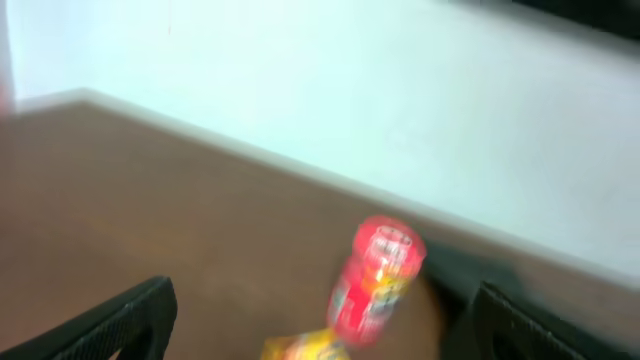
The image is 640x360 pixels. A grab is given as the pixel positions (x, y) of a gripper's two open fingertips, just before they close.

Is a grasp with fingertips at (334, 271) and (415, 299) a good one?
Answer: Yes

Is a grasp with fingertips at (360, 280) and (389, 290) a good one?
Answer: No

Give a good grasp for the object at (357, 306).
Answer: [[339, 249], [416, 292]]

